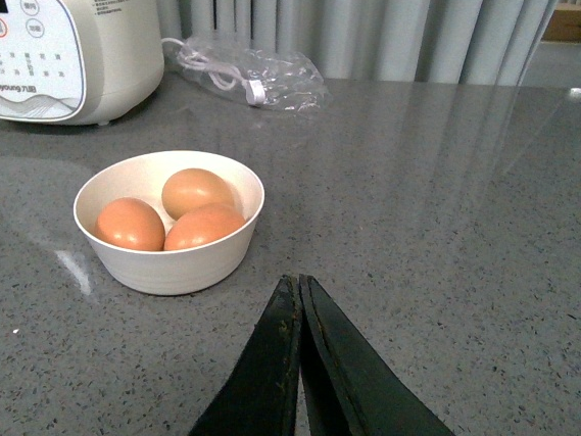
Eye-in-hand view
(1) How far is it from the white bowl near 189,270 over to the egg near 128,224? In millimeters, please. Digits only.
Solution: 49
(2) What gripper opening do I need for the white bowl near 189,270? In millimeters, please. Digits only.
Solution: 105
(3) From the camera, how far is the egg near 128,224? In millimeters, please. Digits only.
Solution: 243
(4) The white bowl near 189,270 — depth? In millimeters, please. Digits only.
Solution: 227
